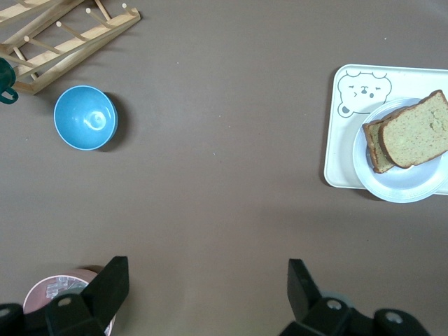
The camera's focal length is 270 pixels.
Please tell me whether the plate near (402, 183) or the spot at pixel (435, 105) is farther from the camera. the plate near (402, 183)
Looking at this photo, what's the depth of the slice near (418, 130)? Roughly is fine. Say it as you would aloud. fifty-one centimetres
Determine whether the spot at pixel (296, 19) is located at a distance greater than 30 centimetres from the camera. yes
What's the distance to the spot at pixel (425, 40) from the camera position? Roughly is fine. Say it as you would aloud. fifty-seven centimetres
How far away does the spot at pixel (133, 97) sit from the point where this was shot? Roughly is fine. Say it as you would aloud. sixty-one centimetres
what is distance of the spot at pixel (262, 125) to the camera
Roughly is fine. Say it as you would aloud. sixty centimetres
Which has the larger depth value, the spot at pixel (37, 275) or the spot at pixel (84, 34)? the spot at pixel (37, 275)
So how far is the slice near (418, 130) from the spot at pixel (133, 97)? Roughly is fine. Say it as you would aloud. fifty-nine centimetres
